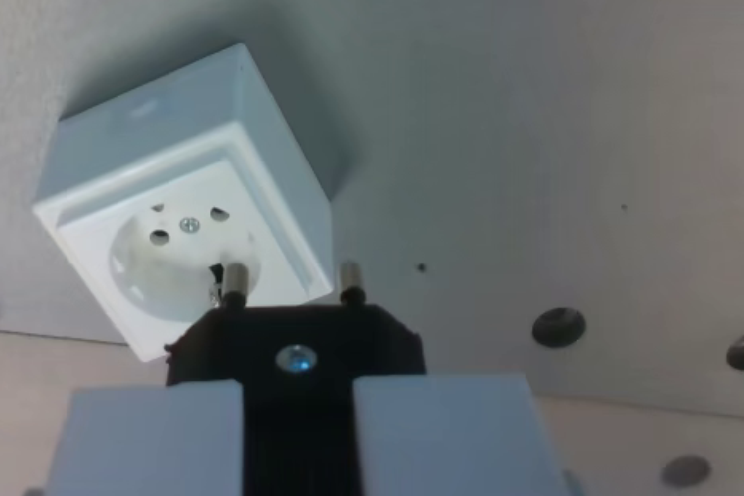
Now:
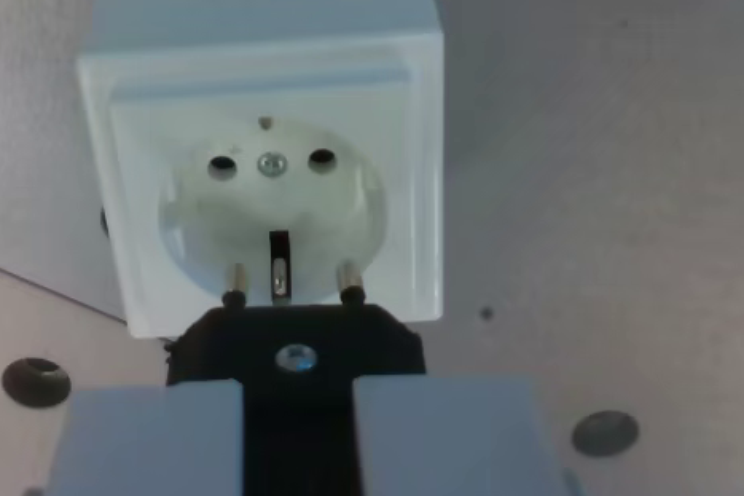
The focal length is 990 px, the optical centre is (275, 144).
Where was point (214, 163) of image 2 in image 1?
[154, 235]
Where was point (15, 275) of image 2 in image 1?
[85, 340]
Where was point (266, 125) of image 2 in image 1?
[159, 208]
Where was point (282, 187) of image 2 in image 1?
[203, 237]
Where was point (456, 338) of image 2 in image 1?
[405, 293]
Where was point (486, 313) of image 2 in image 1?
[421, 267]
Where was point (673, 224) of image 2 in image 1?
[519, 166]
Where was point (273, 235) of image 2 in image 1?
[212, 268]
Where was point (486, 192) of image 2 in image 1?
[374, 187]
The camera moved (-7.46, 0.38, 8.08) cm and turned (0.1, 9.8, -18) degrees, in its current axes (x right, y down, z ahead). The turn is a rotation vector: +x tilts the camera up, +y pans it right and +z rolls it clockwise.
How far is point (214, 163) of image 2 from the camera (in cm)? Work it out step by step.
Same point in image 1: (154, 235)
Lens distortion: small
Corrected for the turn = (154, 235) rotated by (-0.1, -9.8, 18) degrees = (-44, 170)
Parallax in x = -44 - 214 = -258 px
Pixels from centre = -44 - 275 = -319 px
Depth = (focal length · move right - pixels from centre · move ahead) / parallax = (990 · (-7.46) - (-319) · 8.08) / (-258) = (-7385.4 - (-2577.52)) / (-258) = -4807.88 / (-258) = 18.6 cm
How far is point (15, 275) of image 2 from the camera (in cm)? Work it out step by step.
Same point in image 1: (85, 340)
Lens distortion: small
Corrected for the turn = (85, 340) rotated by (-0.1, -9.8, 18) degrees = (-151, 253)
Parallax in x = -151 - 15 = -166 px
Pixels from centre = -151 - 275 = -426 px
Depth = (focal length · move right - pixels from centre · move ahead) / parallax = (990 · (-7.46) - (-426) · 8.08) / (-166) = (-7385.4 - (-3442.08)) / (-166) = -3943.32 / (-166) = 23.8 cm
